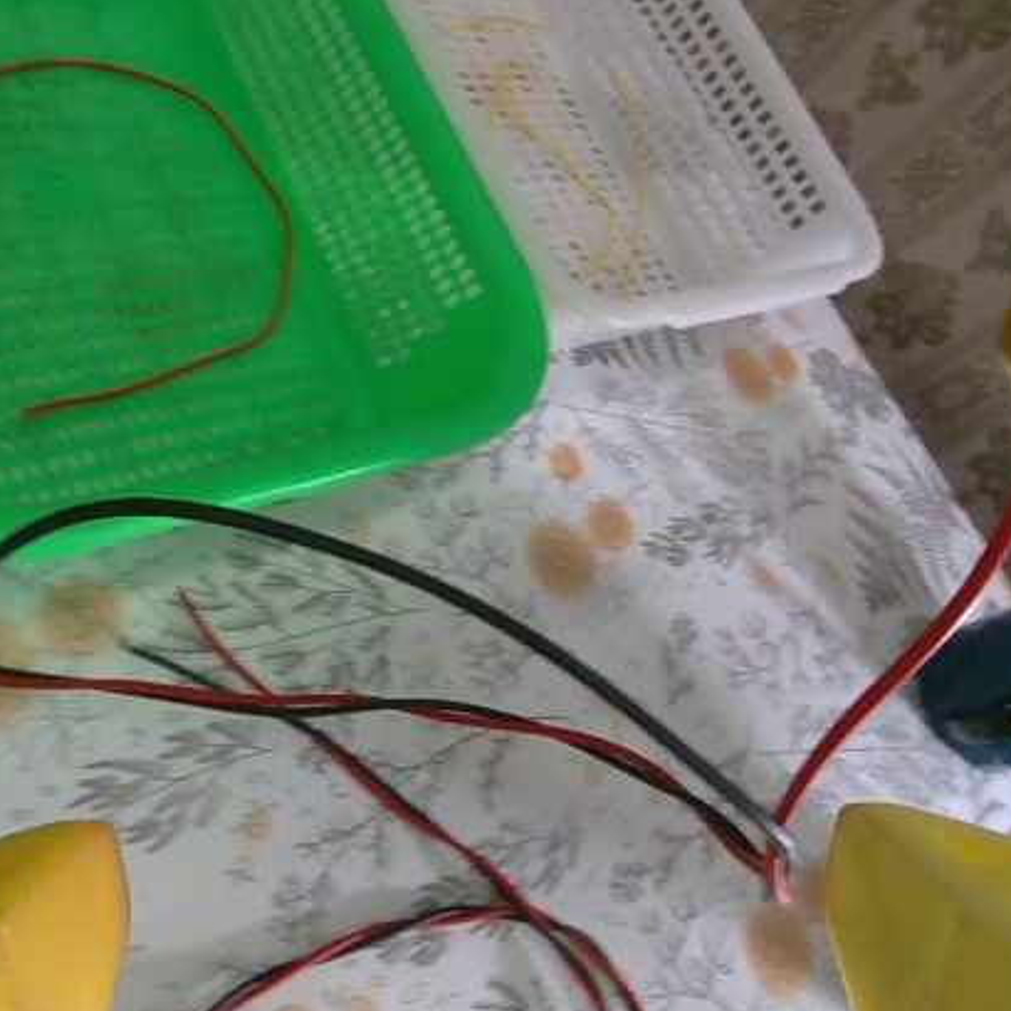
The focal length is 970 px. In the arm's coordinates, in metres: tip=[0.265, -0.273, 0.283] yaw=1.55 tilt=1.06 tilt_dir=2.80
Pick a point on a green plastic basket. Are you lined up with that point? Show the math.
Green plastic basket: at (80, 236)
Where the gripper would land if lowered vertically: (55, 1000)
Error right in the image ≈ -0.048 m (as if seen from straight overhead; perspective puts the point's pixel right of the landing spot)
Error up in the image ≈ 0.285 m
Image right, in the arm's axes = (cos(yaw), sin(yaw)) = (cos(1.55), sin(1.55)) = (0.021, 1.000)
Image up, in the arm's axes = (-sin(yaw), cos(yaw)) = (-1.000, 0.021)
Move = error right × image right + error up × image up = -0.048 × (0.021, 1.000) + 0.285 × (-1.000, 0.021) = (-0.286, -0.042) m
New position = tip + move = (0.265, -0.273) + (-0.286, -0.042) = (-0.021, -0.315) m
Distance to move = √((-0.286)² + (-0.042)²) = 0.289 m
Lined up (within 0.02 m)? 0.289 ≥ 0.02, so no
